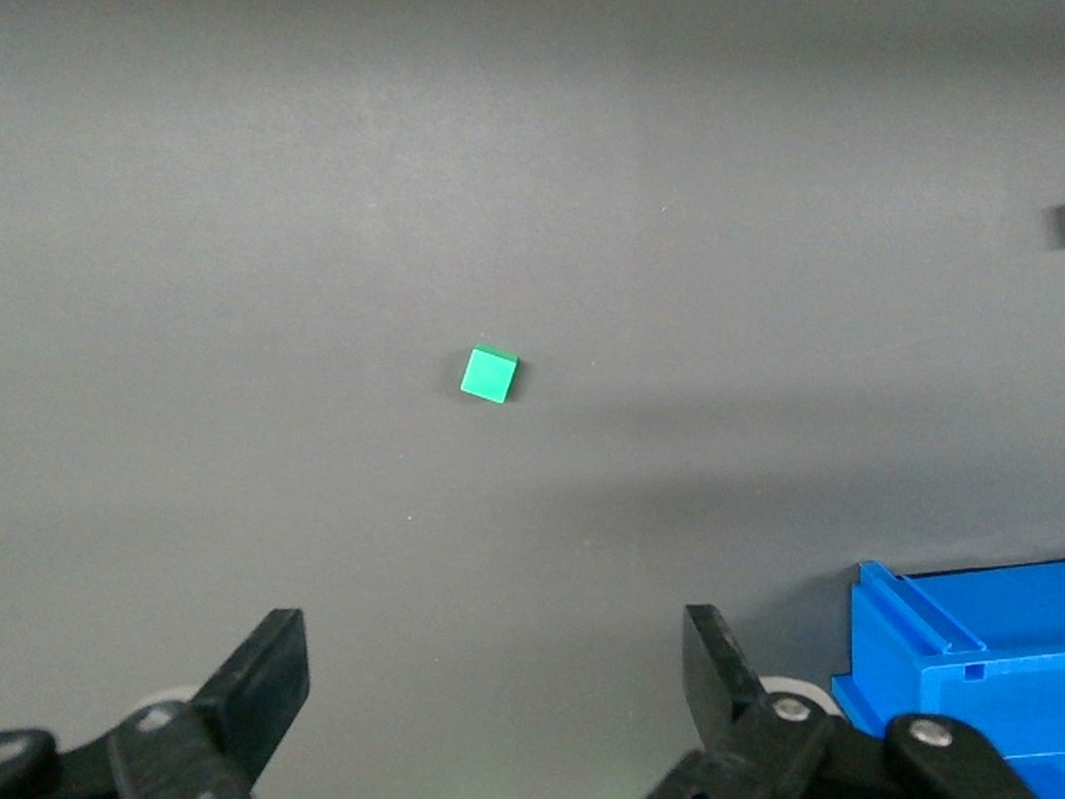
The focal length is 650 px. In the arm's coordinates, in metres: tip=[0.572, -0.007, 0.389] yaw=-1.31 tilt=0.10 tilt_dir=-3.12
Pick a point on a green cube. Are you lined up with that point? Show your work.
Green cube: pixel (490, 373)
Going straight down, the gripper lands at: (537, 392)
Gap right in the picture ≈ -0.039 m
Gap up in the picture ≈ 0.019 m
Picture right, in the arm's axes = (cos(yaw), sin(yaw)) = (cos(-1.31), sin(-1.31)) = (0.258, -0.966)
Picture up, in the arm's axes = (-sin(yaw), cos(yaw)) = (0.966, 0.258)
Move = gap right * picture right + gap up * picture up = -0.039 * (0.258, -0.966) + 0.019 * (0.966, 0.258) = (0.008, 0.043) m
New position = tip + move = (0.572, -0.007) + (0.008, 0.043) = (0.580, 0.036) m
Distance to move = sqrt(0.008^2 + 0.043^2) = 0.044 m
Lined up (within 0.02 m)? 0.044 >= 0.02, so no
